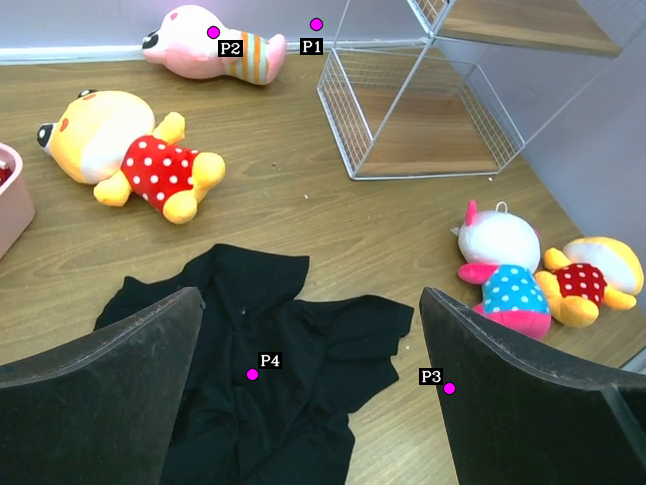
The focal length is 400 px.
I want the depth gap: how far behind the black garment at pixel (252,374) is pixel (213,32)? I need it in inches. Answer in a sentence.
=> The camera's distance to pixel (213,32) is greater than its distance to the black garment at pixel (252,374) by 6.3 inches.
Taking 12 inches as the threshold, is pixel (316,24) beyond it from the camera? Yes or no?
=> yes
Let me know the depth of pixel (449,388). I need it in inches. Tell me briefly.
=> The range from the camera to pixel (449,388) is 4.6 inches.
